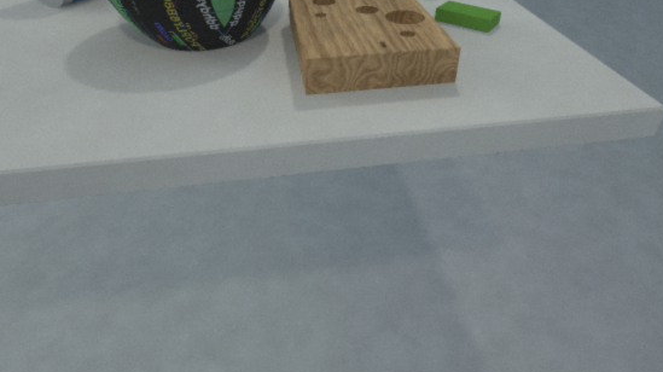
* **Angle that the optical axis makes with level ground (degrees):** 41
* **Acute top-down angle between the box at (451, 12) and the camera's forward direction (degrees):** 52
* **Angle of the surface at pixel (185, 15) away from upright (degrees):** 20
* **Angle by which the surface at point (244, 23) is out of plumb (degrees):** 34
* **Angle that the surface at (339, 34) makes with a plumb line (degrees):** 90
